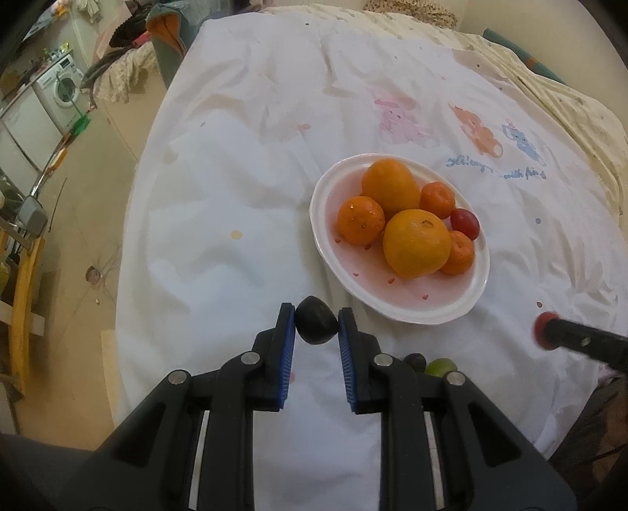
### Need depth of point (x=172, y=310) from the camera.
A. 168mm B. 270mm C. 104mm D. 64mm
A

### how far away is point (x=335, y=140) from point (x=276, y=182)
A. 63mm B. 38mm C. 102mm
C

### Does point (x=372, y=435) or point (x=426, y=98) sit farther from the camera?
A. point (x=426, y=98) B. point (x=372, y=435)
A

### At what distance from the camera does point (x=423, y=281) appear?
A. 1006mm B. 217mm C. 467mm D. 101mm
B

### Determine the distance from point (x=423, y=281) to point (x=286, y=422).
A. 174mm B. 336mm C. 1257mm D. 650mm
A

